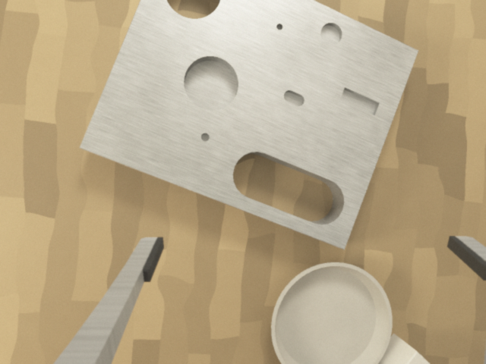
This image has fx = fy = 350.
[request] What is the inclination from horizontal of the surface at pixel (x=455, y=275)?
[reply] 0 degrees
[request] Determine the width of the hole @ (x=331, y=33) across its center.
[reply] 17 mm
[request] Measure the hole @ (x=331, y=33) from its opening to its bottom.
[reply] 5 mm
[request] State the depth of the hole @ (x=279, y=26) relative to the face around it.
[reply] 5 mm
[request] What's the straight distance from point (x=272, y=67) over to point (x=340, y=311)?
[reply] 205 mm
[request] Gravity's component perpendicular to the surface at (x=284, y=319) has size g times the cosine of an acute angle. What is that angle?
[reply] 0 degrees
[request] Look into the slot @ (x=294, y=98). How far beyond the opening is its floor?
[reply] 5 mm
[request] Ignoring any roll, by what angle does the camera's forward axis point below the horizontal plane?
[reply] 82 degrees
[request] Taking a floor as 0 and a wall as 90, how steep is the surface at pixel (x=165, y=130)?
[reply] 0 degrees
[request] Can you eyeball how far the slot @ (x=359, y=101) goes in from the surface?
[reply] 4 mm
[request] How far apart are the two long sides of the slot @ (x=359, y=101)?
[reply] 11 mm
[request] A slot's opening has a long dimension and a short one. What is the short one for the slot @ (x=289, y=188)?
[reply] 36 mm
